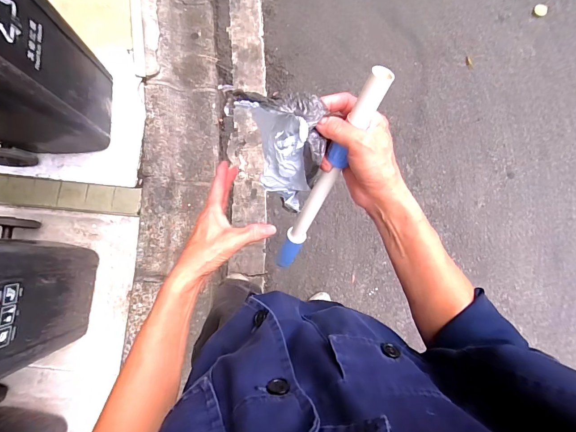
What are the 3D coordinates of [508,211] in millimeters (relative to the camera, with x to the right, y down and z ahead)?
(910, -20, 1356)

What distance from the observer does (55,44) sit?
94.6 cm

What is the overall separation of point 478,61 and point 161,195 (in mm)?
1422

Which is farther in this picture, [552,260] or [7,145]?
[552,260]

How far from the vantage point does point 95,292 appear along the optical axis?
1321mm

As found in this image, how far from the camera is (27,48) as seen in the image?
852mm

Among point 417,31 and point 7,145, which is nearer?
point 7,145

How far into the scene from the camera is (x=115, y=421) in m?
0.32

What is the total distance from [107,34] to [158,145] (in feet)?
1.66

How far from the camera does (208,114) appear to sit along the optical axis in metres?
1.42

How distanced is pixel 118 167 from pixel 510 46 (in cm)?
168.4

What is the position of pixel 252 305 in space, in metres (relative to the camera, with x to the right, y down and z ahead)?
(-0.039, 0.100, 0.376)

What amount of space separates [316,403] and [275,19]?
5.070 ft

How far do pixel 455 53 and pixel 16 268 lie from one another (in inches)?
67.21

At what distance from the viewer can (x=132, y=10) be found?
1.34 m

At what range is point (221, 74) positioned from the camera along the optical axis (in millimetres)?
1433

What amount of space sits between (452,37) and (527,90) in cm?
37.8

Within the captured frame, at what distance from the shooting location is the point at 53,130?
1129 millimetres

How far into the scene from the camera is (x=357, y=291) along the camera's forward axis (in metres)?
1.34

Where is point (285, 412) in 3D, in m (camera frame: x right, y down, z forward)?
(-0.001, 0.131, 0.225)
